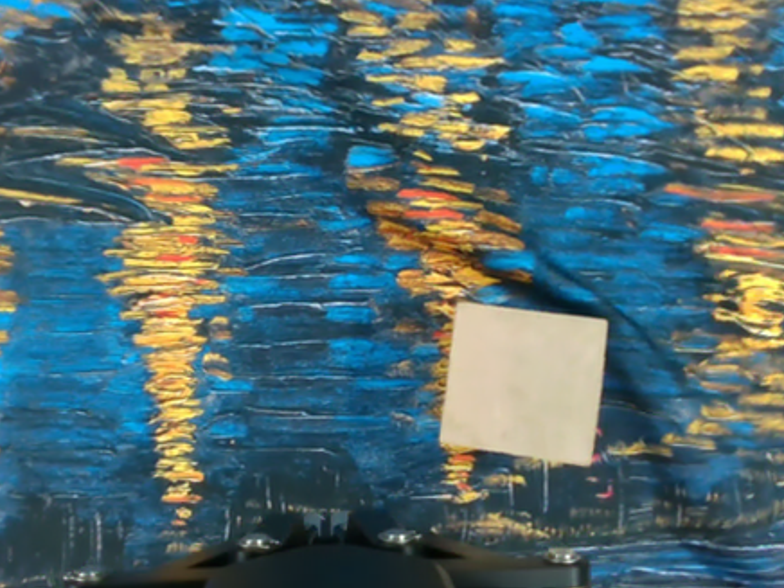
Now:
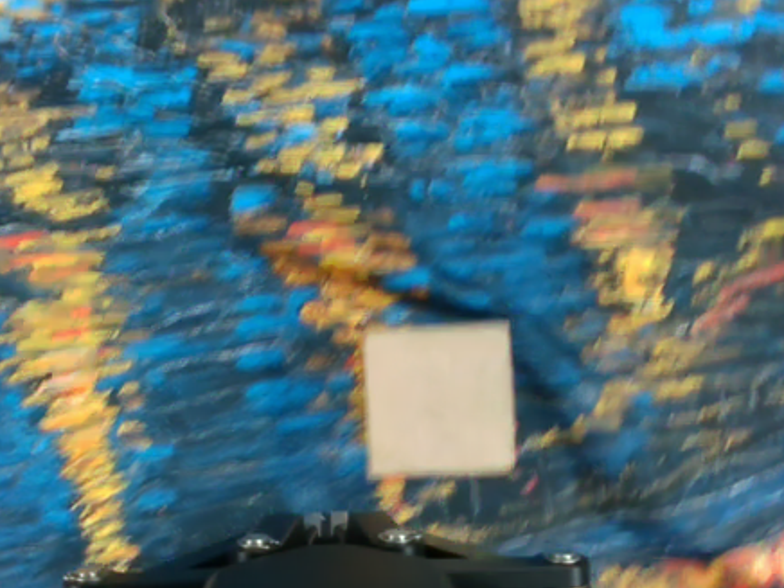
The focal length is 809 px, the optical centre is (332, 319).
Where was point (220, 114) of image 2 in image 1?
[351, 72]
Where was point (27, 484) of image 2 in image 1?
[113, 392]
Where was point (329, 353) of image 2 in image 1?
[420, 320]
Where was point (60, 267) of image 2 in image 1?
[175, 193]
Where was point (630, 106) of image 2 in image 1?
[780, 125]
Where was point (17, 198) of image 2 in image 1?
[147, 122]
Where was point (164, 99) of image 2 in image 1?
[300, 50]
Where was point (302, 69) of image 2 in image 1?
[441, 39]
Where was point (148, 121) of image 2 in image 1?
[280, 69]
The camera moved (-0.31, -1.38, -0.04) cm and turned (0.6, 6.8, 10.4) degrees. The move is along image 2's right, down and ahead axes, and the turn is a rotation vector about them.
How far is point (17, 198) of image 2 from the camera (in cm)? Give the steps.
In image 1: (147, 122)
Lens distortion: small
With the camera's turn undone = (147, 122) rotated by (-0.6, -6.8, -10.4) degrees = (10, 170)
Parallax in y = 170 - 198 = -28 px
Pixels from centre = 170 - 319 = -149 px
Depth = (focal length * move down - pixels from centre * move ahead) / parallax = (809 * (-1.38) - (-149) * (-0.04)) / (-28) = (-1116.42 - 5.96) / (-28) = -1122.38 / (-28) = 40.1 cm
